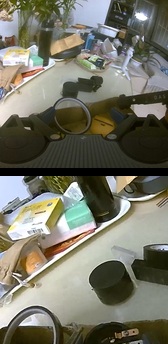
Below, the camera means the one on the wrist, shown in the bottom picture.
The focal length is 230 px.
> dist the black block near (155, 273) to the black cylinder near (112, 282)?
6.4cm
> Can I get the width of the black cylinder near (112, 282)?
5.5cm
